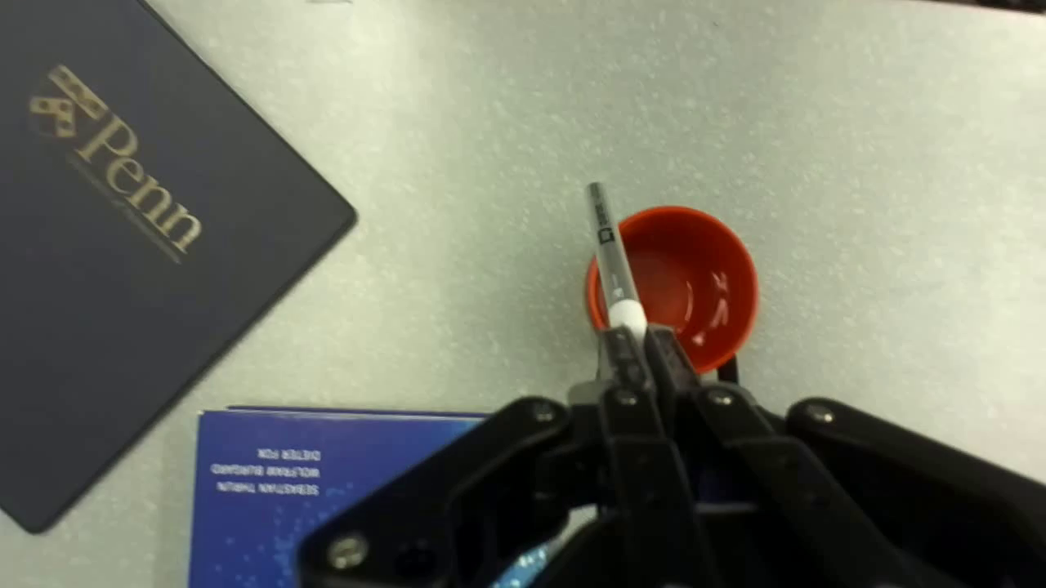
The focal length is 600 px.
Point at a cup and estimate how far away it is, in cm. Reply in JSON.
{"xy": [691, 264], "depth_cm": 36.5}
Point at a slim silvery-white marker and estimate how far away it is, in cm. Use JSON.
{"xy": [626, 315], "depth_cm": 17.5}
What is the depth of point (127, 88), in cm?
38.6
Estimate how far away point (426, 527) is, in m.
0.090
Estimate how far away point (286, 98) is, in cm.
40.3
